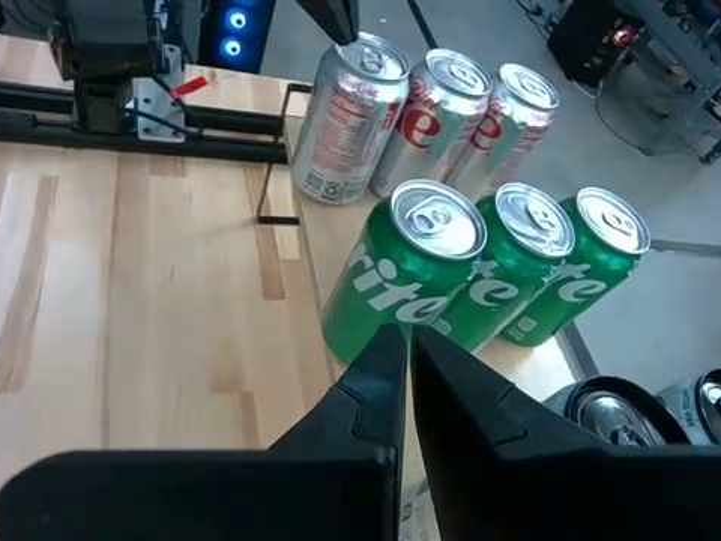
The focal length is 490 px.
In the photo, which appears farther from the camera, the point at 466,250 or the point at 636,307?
the point at 636,307

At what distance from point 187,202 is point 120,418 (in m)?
0.247

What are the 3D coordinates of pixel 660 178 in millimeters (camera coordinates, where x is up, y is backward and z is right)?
(524, -2705, 1702)

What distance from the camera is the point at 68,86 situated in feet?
1.930

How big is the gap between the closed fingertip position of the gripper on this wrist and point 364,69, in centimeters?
25.5

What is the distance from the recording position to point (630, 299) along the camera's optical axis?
6.522 ft

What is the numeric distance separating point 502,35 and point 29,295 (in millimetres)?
3357

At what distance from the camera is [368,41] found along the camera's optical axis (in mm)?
334

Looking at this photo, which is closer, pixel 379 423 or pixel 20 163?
pixel 379 423

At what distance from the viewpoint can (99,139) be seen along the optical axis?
21.28 inches

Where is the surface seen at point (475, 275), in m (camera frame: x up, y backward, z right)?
(-0.003, -0.286, 0.068)

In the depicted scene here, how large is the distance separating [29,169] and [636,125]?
3298mm

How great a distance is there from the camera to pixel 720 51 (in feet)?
8.319

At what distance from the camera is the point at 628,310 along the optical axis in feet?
6.386

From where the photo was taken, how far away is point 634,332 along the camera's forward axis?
1.880 metres

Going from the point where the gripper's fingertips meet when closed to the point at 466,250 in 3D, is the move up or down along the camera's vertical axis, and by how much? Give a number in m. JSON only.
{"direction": "up", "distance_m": 0.028}

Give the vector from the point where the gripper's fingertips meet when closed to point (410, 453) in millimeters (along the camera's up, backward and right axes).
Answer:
(-94, -188, 18)

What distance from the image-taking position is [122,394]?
1.338 ft

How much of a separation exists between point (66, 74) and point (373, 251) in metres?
0.407

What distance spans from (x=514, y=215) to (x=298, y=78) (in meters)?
2.053

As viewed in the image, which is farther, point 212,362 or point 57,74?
point 57,74

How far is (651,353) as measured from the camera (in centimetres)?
183.8

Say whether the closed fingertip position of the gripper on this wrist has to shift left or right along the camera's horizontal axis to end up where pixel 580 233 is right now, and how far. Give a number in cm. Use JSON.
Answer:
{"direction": "right", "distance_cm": 12.3}

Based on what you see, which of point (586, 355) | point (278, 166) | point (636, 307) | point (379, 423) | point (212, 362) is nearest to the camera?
point (379, 423)

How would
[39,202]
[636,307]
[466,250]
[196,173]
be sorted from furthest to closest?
[636,307]
[196,173]
[39,202]
[466,250]

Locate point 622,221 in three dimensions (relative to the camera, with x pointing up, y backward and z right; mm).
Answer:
(31, -305, 167)

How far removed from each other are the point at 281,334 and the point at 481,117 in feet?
0.900
